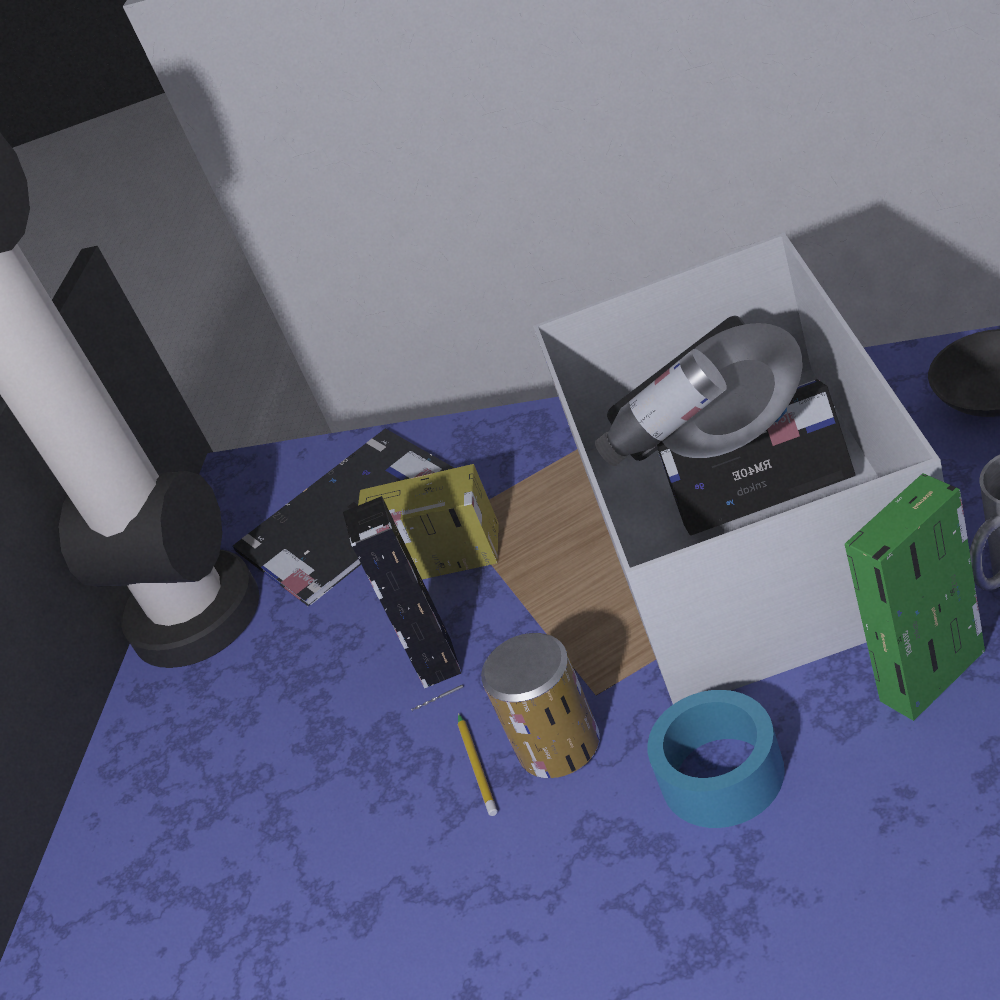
Question: dist the book near column 316, row 521 to the box near column 442, row 520?
Answer: 22 cm

Question: State how much farther from the camera pixel column 515, row 367 is than the box near column 442, row 520.
Answer: 63 cm

Question: What distance is the book near column 316, row 521 from the camera at?
Answer: 166 cm

Question: Would you say pixel column 185, row 536 sits under 300 cm away from the camera?
Answer: yes

Question: What's the depth to pixel column 863, row 691?
Answer: 128 cm

